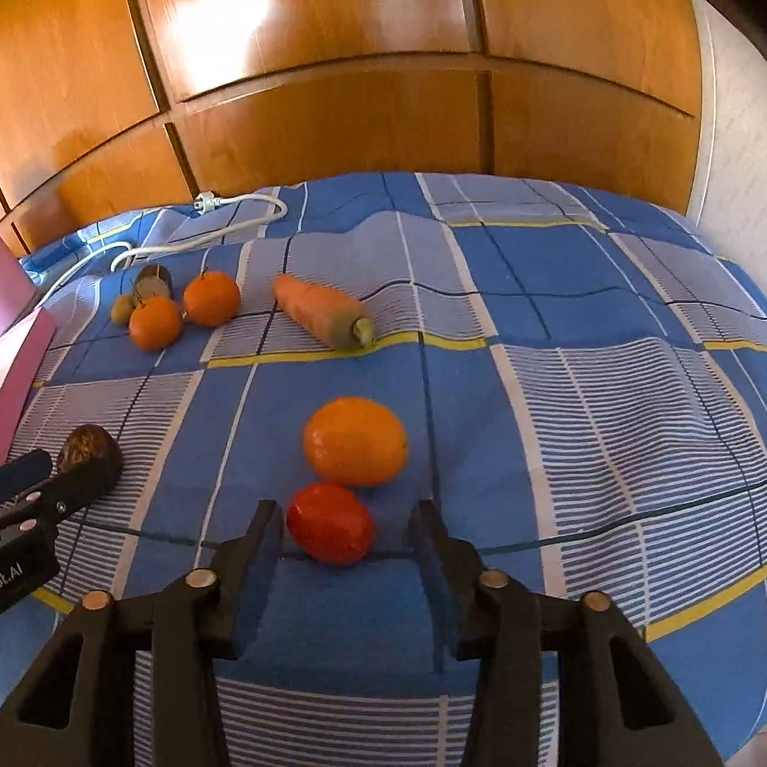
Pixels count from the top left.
If the camera may only move in a straight line, which of the carrot or the red tomato at column 328, row 523 is the shorter trip to bump?
the red tomato

If a depth map placed the red tomato at column 328, row 523 at the distance where the carrot really is, would the mapped distance for the red tomato at column 328, row 523 be too high or too low?
too high

In a coordinate system for this image where y increases upward, would the carrot get a higher y value than the large orange at column 354, row 441?
yes

